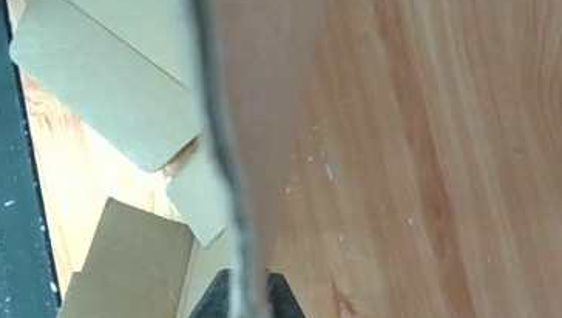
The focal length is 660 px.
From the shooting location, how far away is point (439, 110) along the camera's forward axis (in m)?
0.359

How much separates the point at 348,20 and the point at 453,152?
94 mm

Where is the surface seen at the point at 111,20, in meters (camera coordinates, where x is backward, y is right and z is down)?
(-0.442, -0.113, -0.091)

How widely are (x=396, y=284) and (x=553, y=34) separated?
150mm

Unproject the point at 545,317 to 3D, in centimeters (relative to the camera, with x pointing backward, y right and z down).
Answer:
(-33.4, 13.3, 8.0)

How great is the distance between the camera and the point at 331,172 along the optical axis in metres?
0.380

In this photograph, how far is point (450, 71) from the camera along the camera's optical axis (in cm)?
35.8

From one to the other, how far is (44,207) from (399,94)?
0.851ft

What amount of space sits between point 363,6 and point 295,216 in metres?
0.124

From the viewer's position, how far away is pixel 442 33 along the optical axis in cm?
36.0

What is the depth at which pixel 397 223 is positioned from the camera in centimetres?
36.5

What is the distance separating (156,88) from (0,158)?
0.462 feet

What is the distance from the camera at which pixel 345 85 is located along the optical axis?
1.244 feet

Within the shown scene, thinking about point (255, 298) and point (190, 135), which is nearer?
point (255, 298)

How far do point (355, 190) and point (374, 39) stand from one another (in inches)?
3.31

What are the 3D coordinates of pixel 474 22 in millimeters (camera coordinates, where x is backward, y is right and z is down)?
(-354, 99, -70)

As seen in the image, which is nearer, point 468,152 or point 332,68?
point 468,152

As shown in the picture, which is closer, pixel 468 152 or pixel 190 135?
pixel 468 152

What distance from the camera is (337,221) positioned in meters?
0.378

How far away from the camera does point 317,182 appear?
383 millimetres

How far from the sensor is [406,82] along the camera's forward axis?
366 millimetres

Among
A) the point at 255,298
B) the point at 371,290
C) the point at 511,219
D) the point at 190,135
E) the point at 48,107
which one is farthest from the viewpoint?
the point at 48,107

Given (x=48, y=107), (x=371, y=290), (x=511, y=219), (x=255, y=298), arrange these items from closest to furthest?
(x=255, y=298)
(x=511, y=219)
(x=371, y=290)
(x=48, y=107)
